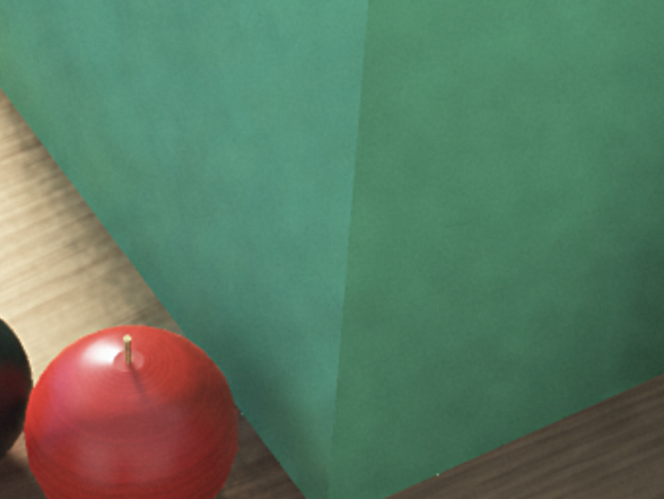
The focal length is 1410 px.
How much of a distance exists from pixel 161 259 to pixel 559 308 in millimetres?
161

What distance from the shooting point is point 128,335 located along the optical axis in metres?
0.468

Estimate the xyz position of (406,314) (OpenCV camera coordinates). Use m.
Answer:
(0.023, 0.020, 0.447)

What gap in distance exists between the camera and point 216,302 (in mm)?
520

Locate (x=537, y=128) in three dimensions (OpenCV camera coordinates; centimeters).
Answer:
(6.1, -3.6, 42.7)

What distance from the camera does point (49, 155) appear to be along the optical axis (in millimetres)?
647

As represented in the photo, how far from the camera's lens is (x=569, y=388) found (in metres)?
0.530

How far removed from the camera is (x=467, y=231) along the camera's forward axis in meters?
0.438

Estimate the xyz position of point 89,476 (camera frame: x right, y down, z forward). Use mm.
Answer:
(-77, 72, 444)

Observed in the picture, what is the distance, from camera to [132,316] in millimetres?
569

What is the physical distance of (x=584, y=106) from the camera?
0.433 m

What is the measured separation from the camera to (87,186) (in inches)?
24.17

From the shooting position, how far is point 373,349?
44.9 centimetres
